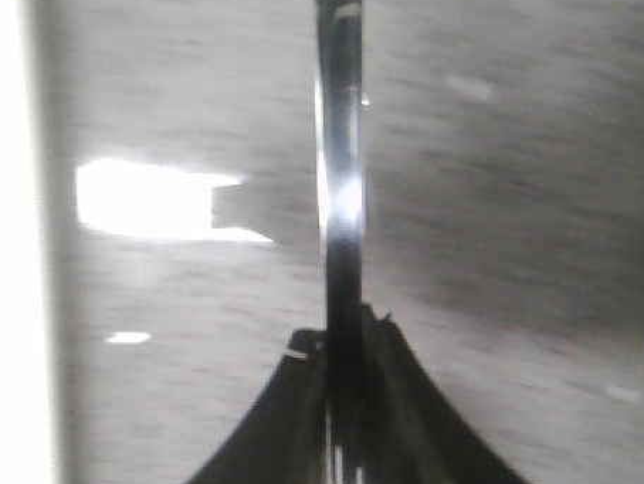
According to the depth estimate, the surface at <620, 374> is 16.9 centimeters from the camera.
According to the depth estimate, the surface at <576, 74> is 15.1 centimeters from the camera.
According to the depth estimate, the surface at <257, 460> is 7.8 centimeters from the camera.
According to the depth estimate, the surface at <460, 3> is 15.0 centimeters from the camera.
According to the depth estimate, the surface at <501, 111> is 15.5 centimeters from the camera.
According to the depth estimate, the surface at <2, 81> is 16.2 centimeters from the camera.
